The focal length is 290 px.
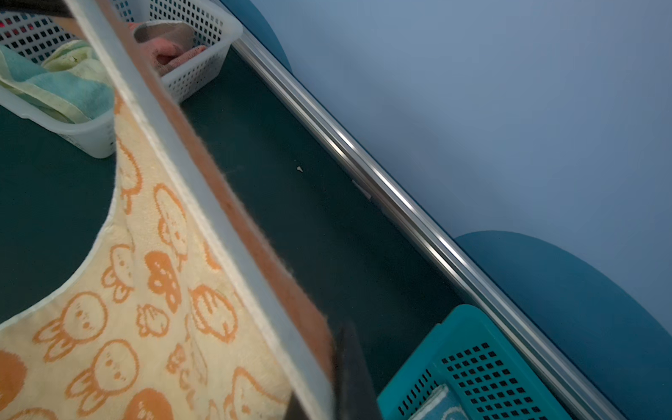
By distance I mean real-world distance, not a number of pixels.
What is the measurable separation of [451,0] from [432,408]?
0.46 m

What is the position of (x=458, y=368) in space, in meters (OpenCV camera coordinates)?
(0.159, 0.193, 0.402)

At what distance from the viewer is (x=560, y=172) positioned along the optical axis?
0.32 meters

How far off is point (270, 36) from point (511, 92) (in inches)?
16.61

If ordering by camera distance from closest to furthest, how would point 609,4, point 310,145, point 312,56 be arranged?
point 609,4 < point 312,56 < point 310,145

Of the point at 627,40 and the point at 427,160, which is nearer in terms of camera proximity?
the point at 627,40

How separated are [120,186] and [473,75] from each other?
361 mm

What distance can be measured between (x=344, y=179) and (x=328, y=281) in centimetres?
18.7

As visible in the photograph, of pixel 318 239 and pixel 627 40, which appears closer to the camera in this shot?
pixel 627 40

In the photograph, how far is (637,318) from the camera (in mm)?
346

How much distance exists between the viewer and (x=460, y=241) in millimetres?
458

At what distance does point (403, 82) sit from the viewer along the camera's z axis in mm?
390

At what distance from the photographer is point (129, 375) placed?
216 mm

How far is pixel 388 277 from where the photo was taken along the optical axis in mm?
473

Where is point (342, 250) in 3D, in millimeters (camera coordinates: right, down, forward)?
(9, 59, 466)

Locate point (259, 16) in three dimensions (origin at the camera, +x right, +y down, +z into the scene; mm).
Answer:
(-147, -346, 510)

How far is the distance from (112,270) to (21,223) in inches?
9.92

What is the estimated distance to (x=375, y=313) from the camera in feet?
1.43

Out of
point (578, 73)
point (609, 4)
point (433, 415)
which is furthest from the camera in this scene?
point (433, 415)

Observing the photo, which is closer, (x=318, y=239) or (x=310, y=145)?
(x=318, y=239)

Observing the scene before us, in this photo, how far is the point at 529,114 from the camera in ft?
1.03

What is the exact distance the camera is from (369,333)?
42.0 cm

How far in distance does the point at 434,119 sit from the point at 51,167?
53.3 cm
